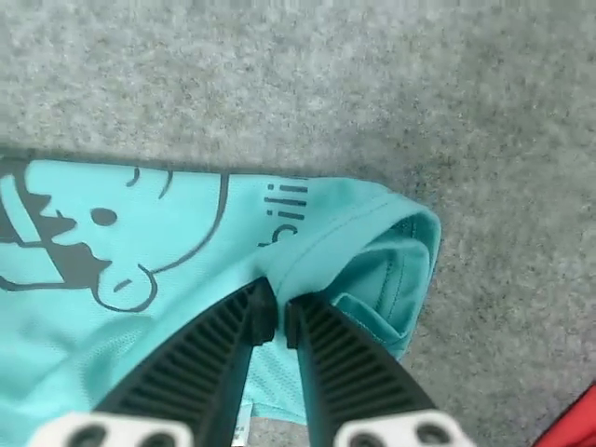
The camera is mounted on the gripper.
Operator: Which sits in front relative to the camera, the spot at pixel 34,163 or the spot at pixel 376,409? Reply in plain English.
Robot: That would be the spot at pixel 376,409.
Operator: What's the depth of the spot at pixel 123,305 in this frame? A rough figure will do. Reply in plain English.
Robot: Somewhere near 7 inches.
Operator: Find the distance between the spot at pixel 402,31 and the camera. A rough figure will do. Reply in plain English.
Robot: About 7 inches from the camera.
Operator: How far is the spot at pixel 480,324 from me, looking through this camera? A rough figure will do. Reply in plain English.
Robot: Maybe 8 inches.
